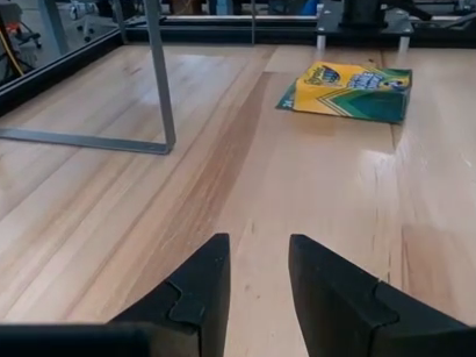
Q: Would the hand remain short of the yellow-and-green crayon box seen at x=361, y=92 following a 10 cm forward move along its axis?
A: yes
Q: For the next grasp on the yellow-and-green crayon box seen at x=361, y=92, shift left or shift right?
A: I'd say right.
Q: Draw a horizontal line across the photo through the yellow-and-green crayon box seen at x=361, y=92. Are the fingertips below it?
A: Yes.
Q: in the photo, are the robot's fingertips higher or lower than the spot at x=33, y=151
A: In the photo, the robot's fingertips appear lower than the spot at x=33, y=151.
